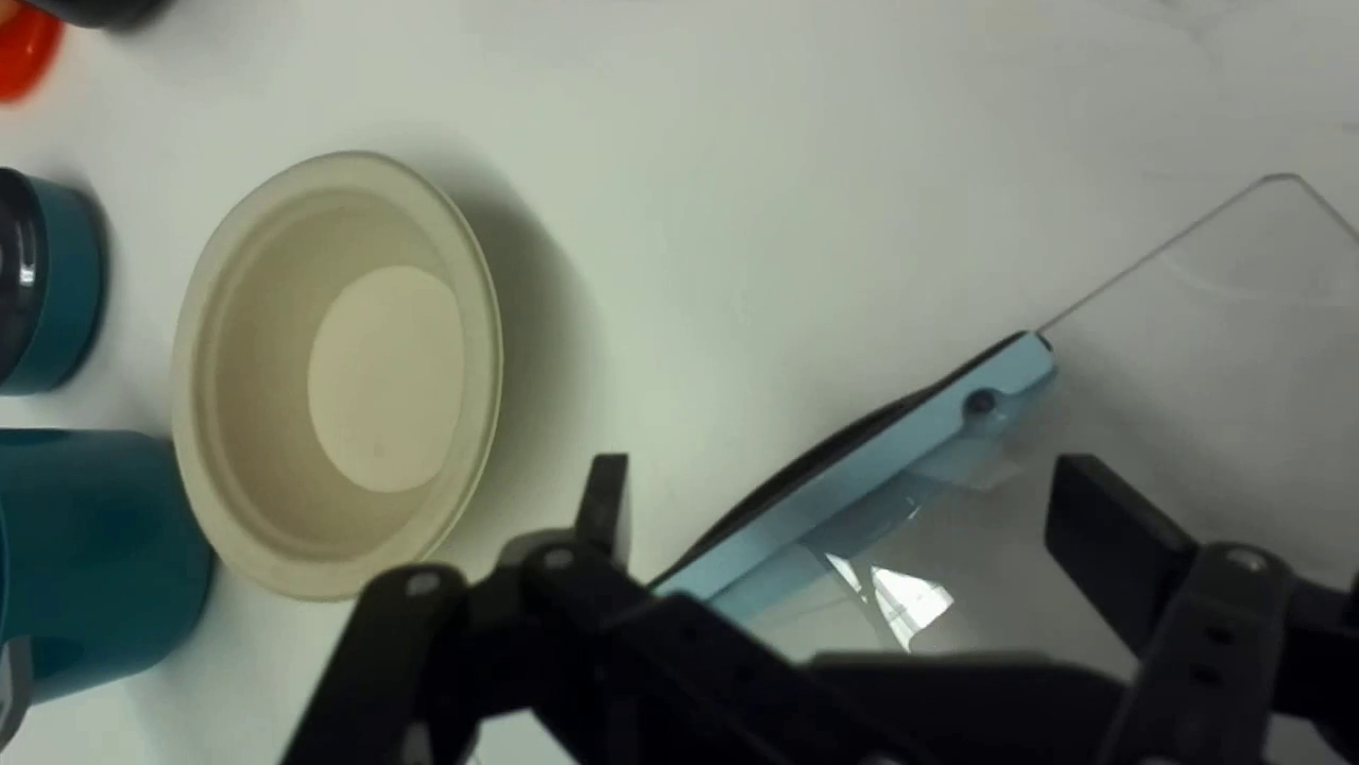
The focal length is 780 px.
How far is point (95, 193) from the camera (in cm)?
39.9
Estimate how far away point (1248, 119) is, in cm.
19.5
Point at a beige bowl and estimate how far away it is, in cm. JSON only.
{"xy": [339, 371], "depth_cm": 32.0}
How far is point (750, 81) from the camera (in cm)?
25.2
